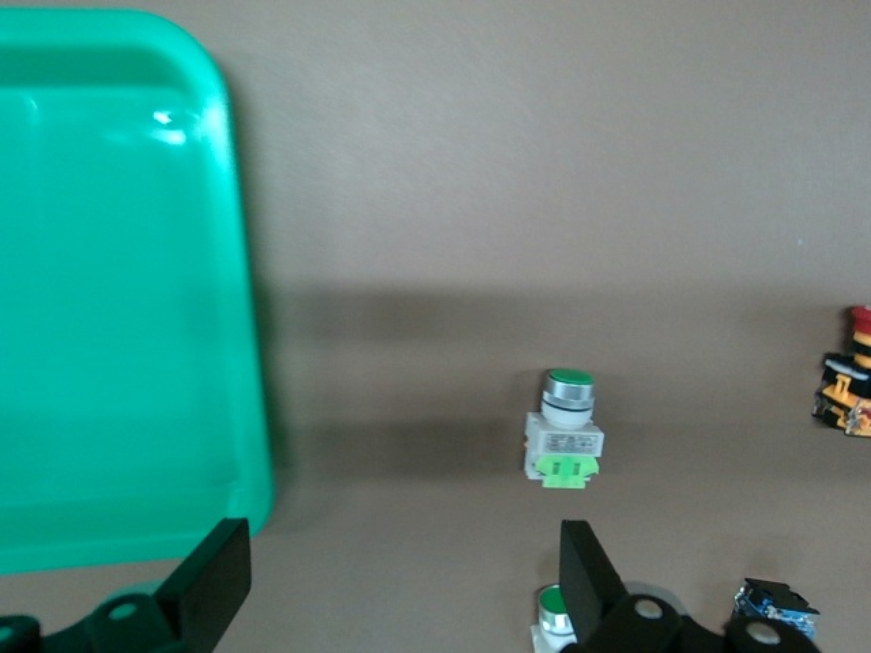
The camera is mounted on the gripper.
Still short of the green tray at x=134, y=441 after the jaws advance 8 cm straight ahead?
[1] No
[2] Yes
2
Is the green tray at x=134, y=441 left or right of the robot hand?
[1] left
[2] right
1
